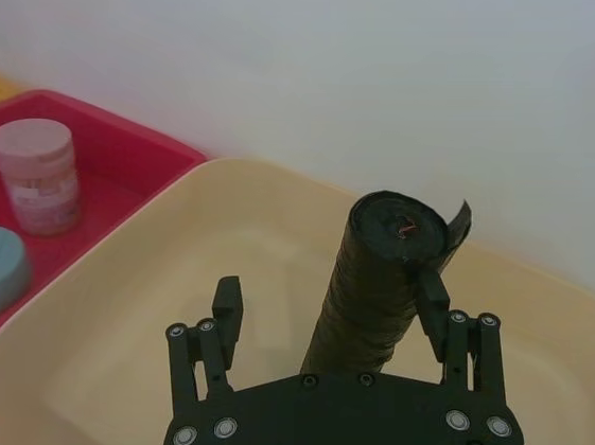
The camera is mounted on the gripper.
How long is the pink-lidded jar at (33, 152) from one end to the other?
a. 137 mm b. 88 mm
b. 88 mm
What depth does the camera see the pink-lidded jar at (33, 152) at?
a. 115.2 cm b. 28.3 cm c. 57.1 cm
b. 28.3 cm
